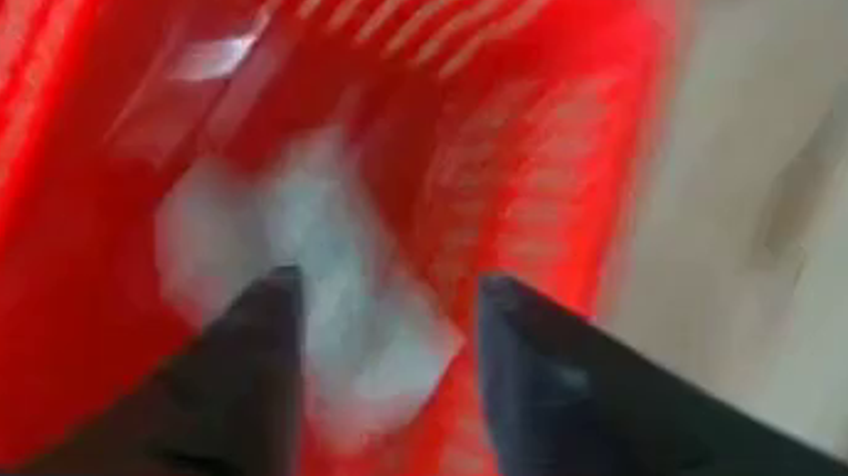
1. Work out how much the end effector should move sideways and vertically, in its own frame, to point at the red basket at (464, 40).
Go 2.0 cm right and 2.3 cm up.
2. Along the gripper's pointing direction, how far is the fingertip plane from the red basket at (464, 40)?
The red basket at (464, 40): 8.0 cm.
